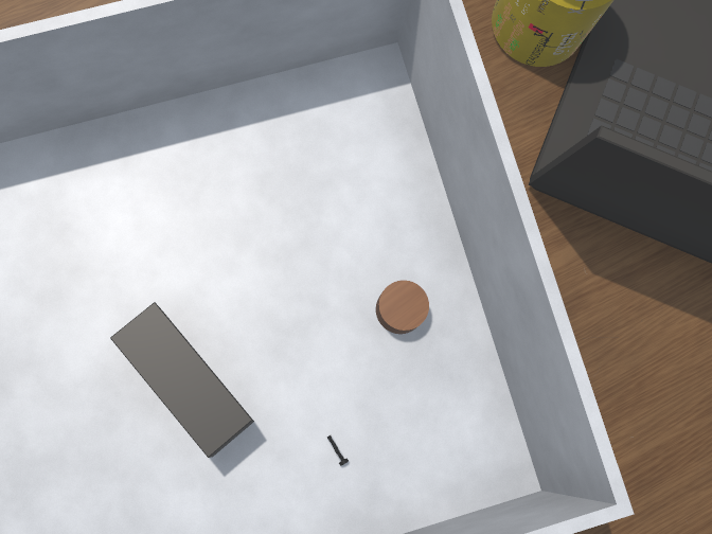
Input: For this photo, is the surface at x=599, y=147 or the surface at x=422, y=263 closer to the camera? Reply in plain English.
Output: The surface at x=599, y=147.
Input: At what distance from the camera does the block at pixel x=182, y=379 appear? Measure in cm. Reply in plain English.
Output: Close to 68.1 centimeters.
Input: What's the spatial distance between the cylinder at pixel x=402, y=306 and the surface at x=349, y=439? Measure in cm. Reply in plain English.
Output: I get 11.1 centimeters.
